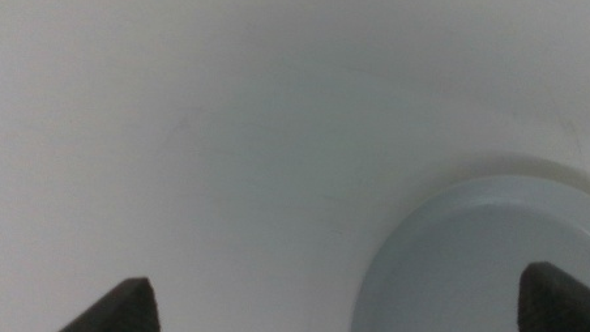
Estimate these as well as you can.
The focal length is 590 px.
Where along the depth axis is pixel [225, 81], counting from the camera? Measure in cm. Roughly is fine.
32 cm.
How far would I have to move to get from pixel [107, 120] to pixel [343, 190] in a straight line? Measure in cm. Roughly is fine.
13 cm.
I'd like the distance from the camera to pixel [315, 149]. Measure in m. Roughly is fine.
0.32 m.
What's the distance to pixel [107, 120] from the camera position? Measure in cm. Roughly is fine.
31 cm.
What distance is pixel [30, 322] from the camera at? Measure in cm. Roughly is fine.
28 cm.
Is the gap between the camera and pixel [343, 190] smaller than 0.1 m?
Nope.
